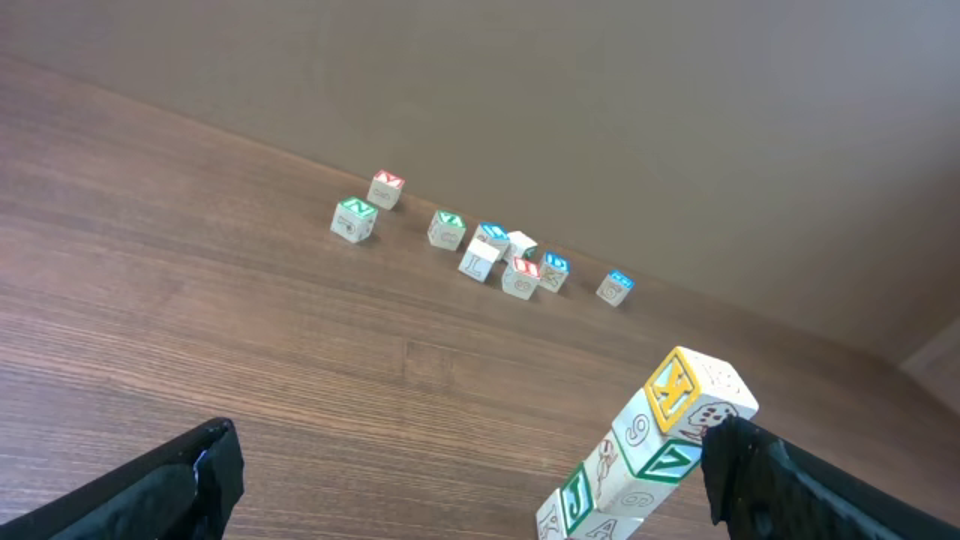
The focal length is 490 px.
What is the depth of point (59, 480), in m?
0.210
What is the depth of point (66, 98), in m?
0.470
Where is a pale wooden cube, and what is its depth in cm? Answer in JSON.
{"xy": [384, 192], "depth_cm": 54.4}
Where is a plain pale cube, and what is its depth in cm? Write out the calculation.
Location: (354, 215)
Edges: (335, 210), (371, 228)
Apparent span = √((371 − 335)² + (228 − 210)²) = 40 px
True span ≈ 3.7 cm
Distance from the camera = focal length × true span / apparent span = 490 × 3.7 / 40 = 45.3 cm
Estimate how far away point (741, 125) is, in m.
0.600
